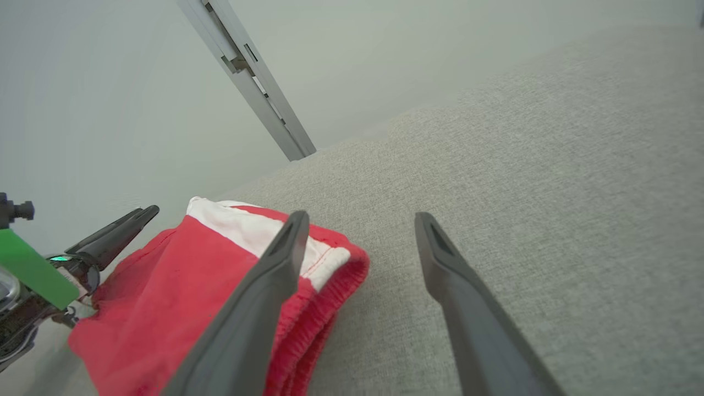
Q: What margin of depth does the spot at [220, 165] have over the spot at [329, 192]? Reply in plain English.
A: Close to 410 millimetres.
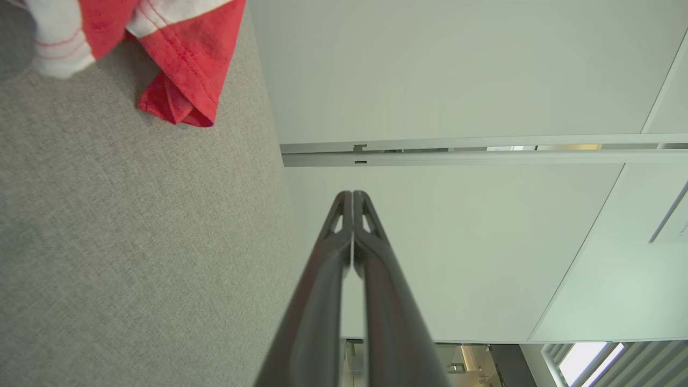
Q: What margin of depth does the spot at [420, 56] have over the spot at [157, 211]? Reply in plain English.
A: Close to 409 millimetres.
